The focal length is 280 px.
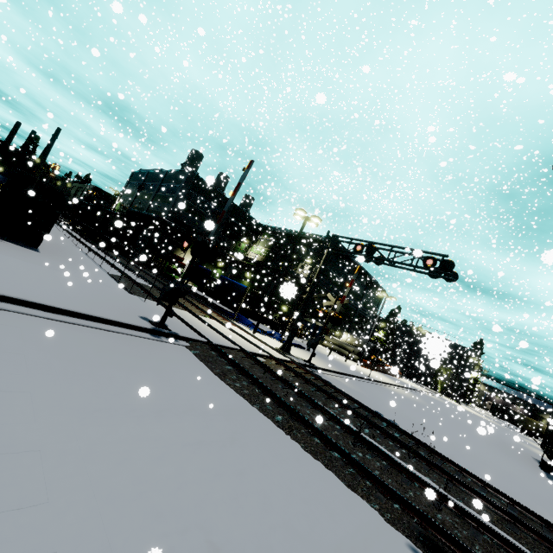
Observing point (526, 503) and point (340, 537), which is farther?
point (526, 503)

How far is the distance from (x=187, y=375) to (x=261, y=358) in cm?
692

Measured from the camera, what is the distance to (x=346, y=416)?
36.9 feet

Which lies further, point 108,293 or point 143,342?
point 108,293

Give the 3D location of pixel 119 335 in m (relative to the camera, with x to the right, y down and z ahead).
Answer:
(-4.96, 1.87, 8.74)

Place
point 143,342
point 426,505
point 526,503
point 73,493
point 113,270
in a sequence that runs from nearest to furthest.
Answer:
point 73,493, point 426,505, point 143,342, point 526,503, point 113,270

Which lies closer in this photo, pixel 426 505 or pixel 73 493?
pixel 73 493

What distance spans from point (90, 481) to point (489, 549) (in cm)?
824

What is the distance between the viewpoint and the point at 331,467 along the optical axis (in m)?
6.52

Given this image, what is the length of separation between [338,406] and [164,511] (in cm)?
961

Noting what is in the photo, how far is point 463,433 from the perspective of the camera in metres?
21.6

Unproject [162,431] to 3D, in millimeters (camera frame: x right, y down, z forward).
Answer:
(-2069, 2824, 5035)

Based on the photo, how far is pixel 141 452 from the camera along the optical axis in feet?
14.1

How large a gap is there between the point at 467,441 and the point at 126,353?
22.7m

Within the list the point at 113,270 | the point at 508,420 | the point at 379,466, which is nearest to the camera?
the point at 379,466

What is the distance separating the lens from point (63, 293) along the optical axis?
945 cm

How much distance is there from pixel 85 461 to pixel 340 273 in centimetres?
4265

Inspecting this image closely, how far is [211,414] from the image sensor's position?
6.47m

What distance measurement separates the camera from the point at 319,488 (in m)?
5.53

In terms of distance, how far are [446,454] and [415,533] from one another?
9.43 meters

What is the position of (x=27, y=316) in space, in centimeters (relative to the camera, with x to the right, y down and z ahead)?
(-641, 103, 711)

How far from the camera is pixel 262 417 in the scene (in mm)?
7562

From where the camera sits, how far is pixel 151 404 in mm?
5727
